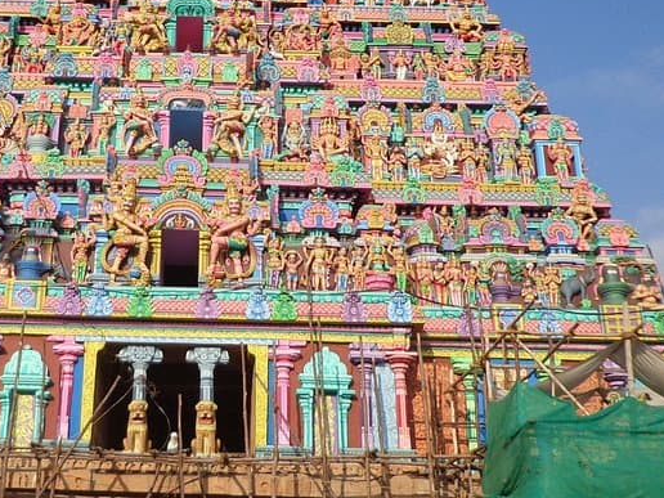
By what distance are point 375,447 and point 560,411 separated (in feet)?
23.7

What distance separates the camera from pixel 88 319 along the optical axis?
2569 centimetres

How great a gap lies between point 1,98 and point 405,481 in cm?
1528

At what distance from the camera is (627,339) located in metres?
20.2

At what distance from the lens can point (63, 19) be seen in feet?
110

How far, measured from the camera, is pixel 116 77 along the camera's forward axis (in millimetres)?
31712

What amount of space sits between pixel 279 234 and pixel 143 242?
3.58 metres

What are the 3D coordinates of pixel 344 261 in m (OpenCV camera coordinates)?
(0.27, 0.29, 28.75)

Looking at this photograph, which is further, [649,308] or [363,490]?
[649,308]

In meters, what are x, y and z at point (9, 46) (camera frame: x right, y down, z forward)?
(-8.94, -5.61, 32.83)

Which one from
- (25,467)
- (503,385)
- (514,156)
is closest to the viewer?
(25,467)

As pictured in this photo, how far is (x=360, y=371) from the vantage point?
26577 mm

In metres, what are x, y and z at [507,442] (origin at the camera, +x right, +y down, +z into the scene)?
(2.70, 2.99, 19.61)

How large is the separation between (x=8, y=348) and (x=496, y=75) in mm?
15700

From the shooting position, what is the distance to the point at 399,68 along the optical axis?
111 feet

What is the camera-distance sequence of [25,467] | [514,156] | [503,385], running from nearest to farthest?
[25,467] < [503,385] < [514,156]

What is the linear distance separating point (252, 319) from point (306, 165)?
5687 mm

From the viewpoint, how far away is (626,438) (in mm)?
18810

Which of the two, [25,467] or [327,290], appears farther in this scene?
[327,290]

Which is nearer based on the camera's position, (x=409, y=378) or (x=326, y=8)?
(x=409, y=378)

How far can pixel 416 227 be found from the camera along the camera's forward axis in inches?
1195

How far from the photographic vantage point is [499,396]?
2627 centimetres

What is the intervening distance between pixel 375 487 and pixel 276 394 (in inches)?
152
